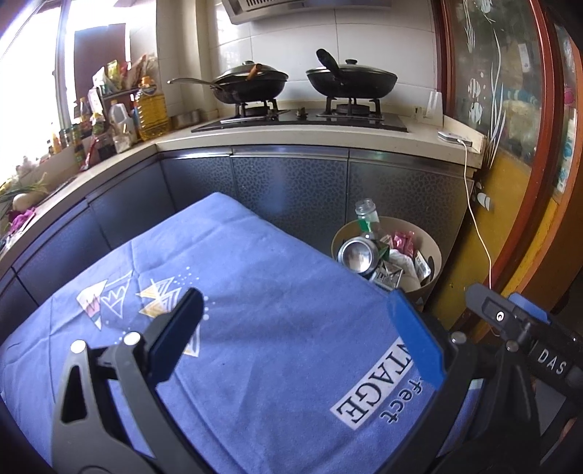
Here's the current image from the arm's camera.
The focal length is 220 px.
closer to camera (the surface at <125, 154> vs the can near <358, 255>): the can near <358, 255>
the surface at <252, 196> distance from viewpoint: 76 cm
viewer distance to the blue tablecloth near <254, 291>: 28 cm
depth difference (the bin near <435, 255> farther than the surface at <175, 334>): 29 cm
range offset the surface at <438, 288> behind the surface at <408, 361>: 50 cm
lens-to-bottle near <366, 214> distance: 42 cm
far object the surface at <213, 403> vs the surface at <339, 61>: the surface at <339, 61>
the bin near <435, 255> ↔ the bottle near <366, 214> distance: 16 cm
